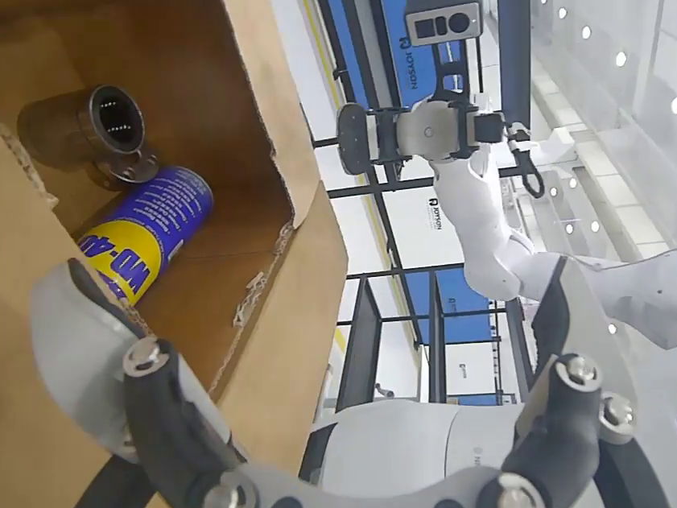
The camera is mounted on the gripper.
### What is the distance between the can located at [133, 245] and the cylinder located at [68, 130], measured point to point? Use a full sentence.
Going straight from the can located at [133, 245] to the cylinder located at [68, 130] covers 9.0 cm.

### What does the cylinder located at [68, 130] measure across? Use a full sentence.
The cylinder located at [68, 130] is approximately 4.8 cm in width.

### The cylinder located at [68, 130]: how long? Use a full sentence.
Physically, the cylinder located at [68, 130] is about 8.1 cm in length.

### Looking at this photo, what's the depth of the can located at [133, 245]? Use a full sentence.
The can located at [133, 245] is at a depth of 28.4 cm.

